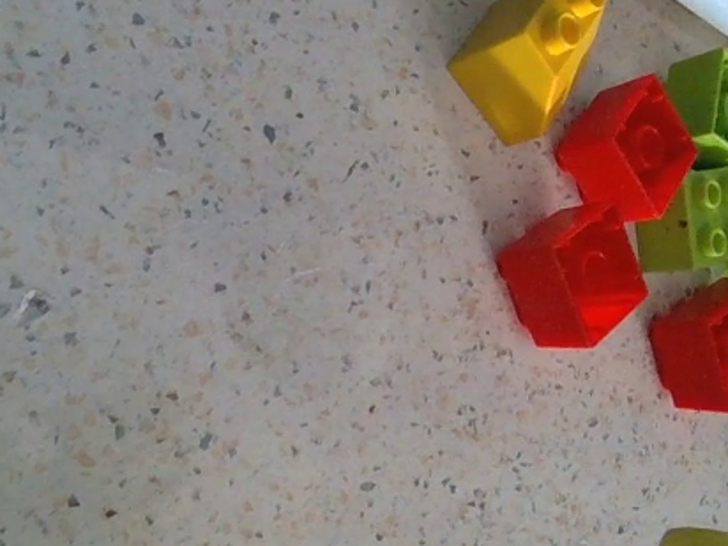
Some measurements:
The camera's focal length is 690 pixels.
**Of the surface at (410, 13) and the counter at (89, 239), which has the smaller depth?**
counter at (89, 239)

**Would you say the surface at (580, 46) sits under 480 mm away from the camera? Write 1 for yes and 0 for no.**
1

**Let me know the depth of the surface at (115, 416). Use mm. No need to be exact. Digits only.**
141

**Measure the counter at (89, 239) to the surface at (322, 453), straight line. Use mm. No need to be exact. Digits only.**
76

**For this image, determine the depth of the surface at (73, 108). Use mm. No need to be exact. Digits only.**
140

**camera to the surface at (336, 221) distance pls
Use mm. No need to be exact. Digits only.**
177

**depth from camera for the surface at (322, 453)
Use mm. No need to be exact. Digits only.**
169

